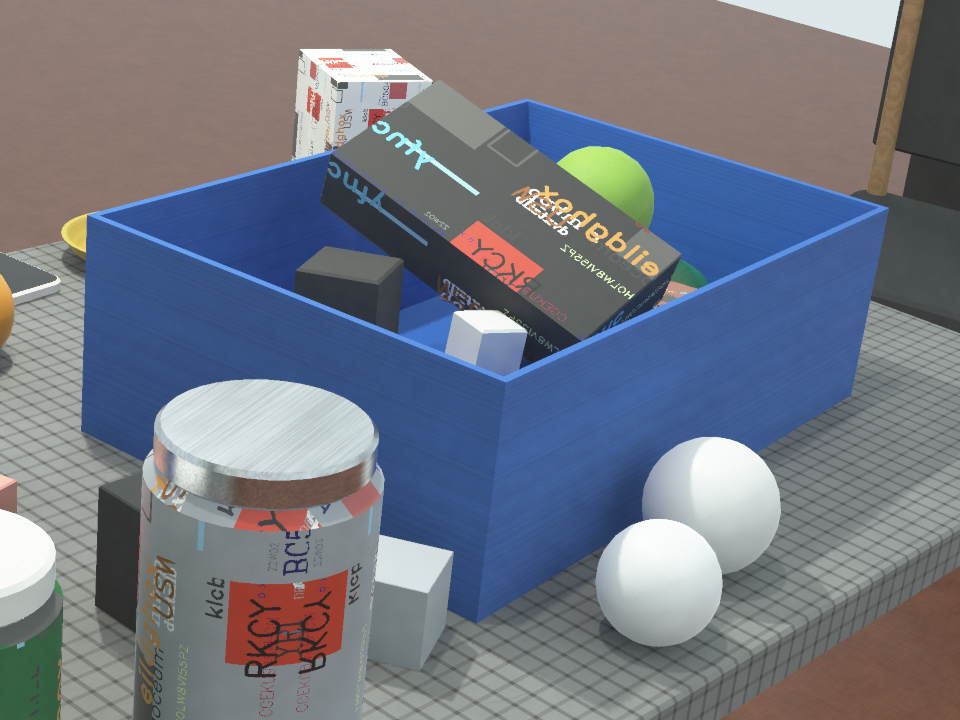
Which is closer: the ball at <659, 582>, the box at <495, 222>?
the ball
Edge to edge, how wide is the ball at <659, 582>?
~5.6 cm
If you stretched a string from the jar at <257, 555> straight to the box at <495, 222>, how long would it be?
~35.8 cm
